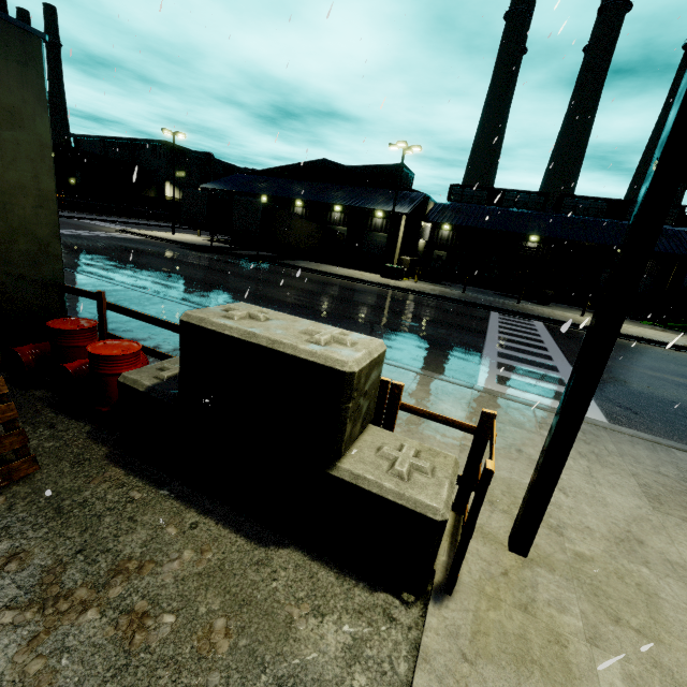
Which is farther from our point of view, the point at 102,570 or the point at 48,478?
the point at 48,478

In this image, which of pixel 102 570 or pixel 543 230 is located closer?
pixel 102 570

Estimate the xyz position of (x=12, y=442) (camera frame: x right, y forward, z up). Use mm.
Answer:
(-3436, 3564, -1030)

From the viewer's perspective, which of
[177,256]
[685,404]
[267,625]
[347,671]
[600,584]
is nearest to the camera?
[347,671]

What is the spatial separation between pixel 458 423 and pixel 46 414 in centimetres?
545

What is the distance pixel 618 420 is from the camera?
797cm

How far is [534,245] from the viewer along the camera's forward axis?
36844 mm

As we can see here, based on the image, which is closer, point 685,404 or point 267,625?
point 267,625

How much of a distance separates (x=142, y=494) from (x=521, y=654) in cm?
376

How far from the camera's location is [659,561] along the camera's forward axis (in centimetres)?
372

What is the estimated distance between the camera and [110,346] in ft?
15.2

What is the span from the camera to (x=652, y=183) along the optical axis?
250 centimetres

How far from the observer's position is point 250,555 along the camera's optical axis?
3.22 m

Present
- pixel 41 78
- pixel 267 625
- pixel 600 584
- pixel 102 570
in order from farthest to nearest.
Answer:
pixel 41 78 → pixel 600 584 → pixel 102 570 → pixel 267 625

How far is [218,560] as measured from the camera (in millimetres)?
3119

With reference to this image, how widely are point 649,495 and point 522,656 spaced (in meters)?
3.74

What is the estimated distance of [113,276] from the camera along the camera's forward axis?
14.2 m

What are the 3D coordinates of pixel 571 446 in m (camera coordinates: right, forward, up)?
(2.05, 3.09, -0.92)

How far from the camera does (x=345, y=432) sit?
3.03 metres

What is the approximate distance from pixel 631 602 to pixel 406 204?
32492mm

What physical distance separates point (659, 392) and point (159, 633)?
44.9ft

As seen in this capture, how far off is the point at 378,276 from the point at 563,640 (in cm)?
2695

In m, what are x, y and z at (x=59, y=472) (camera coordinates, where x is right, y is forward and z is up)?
(-3.14, 3.80, -1.43)
